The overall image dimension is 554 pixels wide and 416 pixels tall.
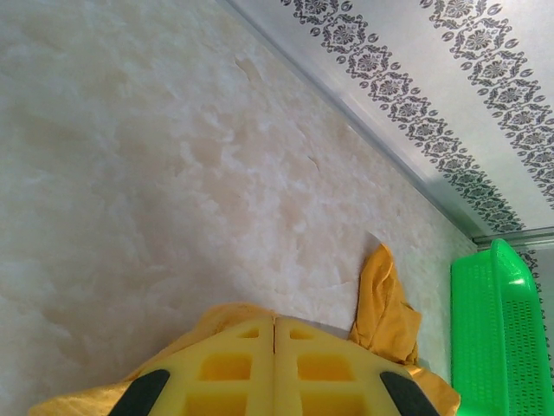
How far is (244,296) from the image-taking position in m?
0.36

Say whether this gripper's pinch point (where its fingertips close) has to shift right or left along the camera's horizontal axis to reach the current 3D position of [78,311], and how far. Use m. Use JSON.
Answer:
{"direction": "left", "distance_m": 0.149}

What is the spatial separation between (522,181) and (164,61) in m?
0.70

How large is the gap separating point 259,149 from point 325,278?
0.19m

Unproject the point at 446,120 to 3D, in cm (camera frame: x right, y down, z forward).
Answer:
(30.0, -15.4, 58.0)

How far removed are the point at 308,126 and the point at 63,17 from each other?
0.31 meters

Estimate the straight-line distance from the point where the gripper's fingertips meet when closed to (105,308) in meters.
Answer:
0.23

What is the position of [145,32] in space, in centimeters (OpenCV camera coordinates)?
(-13.0, -18.5, 35.0)

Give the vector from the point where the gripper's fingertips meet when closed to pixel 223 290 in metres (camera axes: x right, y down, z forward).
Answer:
(-0.049, 0.047, 0.254)

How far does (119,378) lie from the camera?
0.882 feet

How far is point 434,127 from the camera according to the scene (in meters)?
0.60

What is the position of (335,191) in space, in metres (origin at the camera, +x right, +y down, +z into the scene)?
(0.095, -0.029, 0.506)

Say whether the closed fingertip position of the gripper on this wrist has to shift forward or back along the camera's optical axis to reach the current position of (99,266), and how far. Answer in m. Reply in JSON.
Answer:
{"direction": "forward", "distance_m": 0.183}

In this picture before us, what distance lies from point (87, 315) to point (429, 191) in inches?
26.92

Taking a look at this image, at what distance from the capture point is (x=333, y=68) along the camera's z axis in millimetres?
532

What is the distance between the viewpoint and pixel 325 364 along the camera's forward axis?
72mm

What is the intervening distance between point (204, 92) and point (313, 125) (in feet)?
0.60

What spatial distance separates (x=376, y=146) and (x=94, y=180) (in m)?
0.48

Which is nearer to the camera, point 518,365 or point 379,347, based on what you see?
point 379,347

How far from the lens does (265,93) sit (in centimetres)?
45.1

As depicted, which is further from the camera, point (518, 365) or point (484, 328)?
point (518, 365)

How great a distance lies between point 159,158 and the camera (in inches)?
13.05

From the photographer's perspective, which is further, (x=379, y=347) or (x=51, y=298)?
(x=379, y=347)

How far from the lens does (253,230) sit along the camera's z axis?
389 mm

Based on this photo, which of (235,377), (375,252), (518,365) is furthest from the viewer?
(518,365)

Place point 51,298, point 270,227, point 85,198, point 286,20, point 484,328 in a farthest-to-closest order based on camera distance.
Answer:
1. point 484,328
2. point 286,20
3. point 270,227
4. point 85,198
5. point 51,298

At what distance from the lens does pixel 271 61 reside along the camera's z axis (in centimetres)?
47.3
